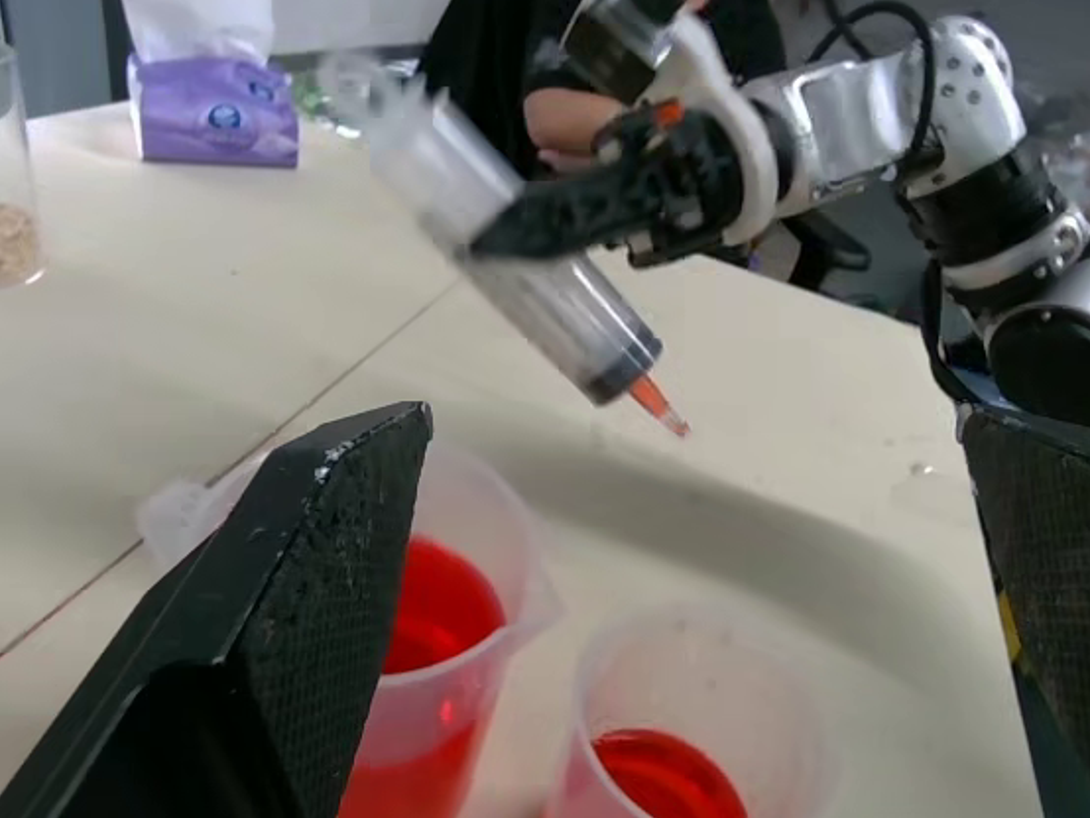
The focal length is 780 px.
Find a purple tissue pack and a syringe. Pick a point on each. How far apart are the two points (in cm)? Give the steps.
Purple tissue pack: pixel (199, 109), depth ≈ 60.2 cm
Syringe: pixel (418, 162), depth ≈ 26.6 cm
Difference in the image plane ≈ 29.3 cm
Depth difference = 60.2 - 26.6 = 33.6 cm
Total distance = √(difference in the image plane² + depth difference²) = √(29.3² + 33.6²) = 44.6 cm
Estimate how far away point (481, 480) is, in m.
0.248
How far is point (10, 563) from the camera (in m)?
0.287
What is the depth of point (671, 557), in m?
0.371
